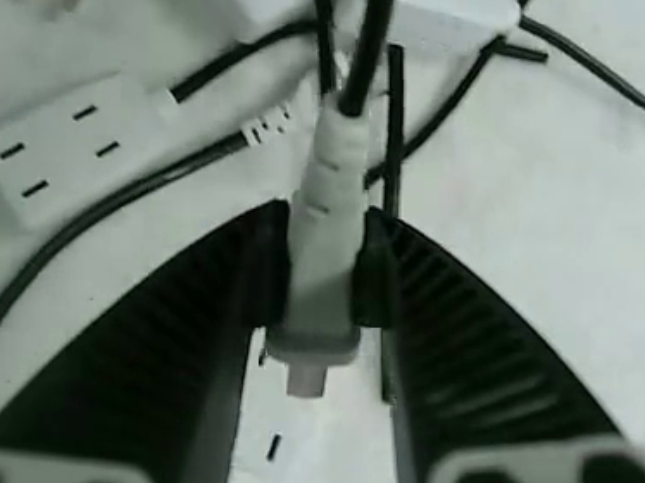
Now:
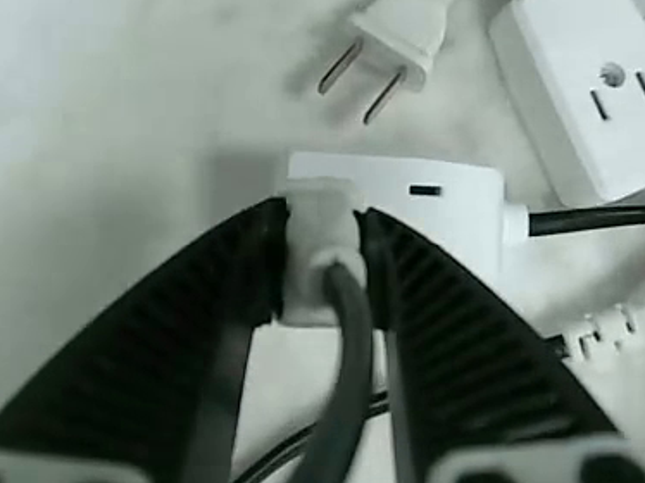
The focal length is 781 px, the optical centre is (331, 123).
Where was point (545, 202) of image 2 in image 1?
[229, 46]
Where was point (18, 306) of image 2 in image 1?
out of view
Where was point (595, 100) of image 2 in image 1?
out of view
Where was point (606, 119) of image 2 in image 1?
out of view
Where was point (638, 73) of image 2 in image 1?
out of view
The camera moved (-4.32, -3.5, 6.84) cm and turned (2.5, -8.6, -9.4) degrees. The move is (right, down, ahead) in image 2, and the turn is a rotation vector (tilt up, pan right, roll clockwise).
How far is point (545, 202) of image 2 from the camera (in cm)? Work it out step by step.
Match in image 1: (229, 46)
Lens distortion: small
With the camera's turn undone = (229, 46) rotated by (-2.5, 8.6, 9.4) degrees = (357, 75)
Parallax in x = 357 − 545 = -188 px
Pixels from centre = 357 − 331 = 26 px
Depth = (focal length × move right − pixels from centre × move ahead) / parallax = (781 × (-4.32) − 26 × 6.84) / (-188) = (-3373.92 − 177.84) / (-188) = -3551.76 / (-188) = 18.9 cm
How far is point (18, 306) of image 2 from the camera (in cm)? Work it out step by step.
Match in image 1: out of view, so can't triangulate
Estimated depth ≈ 17.8 cm
